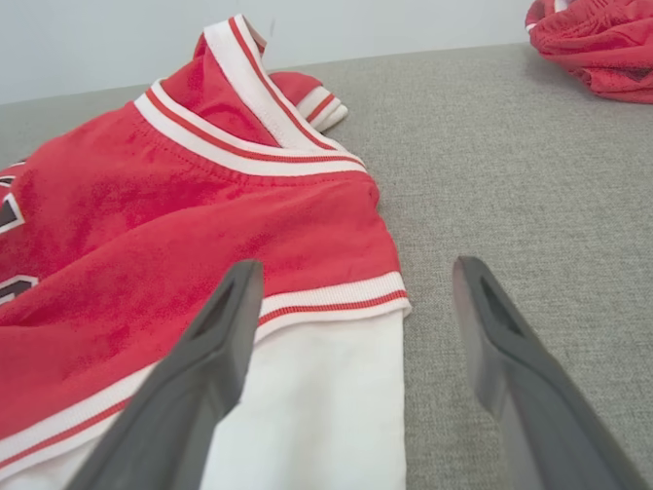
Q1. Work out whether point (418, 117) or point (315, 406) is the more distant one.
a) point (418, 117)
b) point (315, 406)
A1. a

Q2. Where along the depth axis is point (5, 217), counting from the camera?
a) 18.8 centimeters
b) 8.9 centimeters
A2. a

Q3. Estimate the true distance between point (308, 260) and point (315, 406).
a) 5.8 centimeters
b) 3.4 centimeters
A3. a

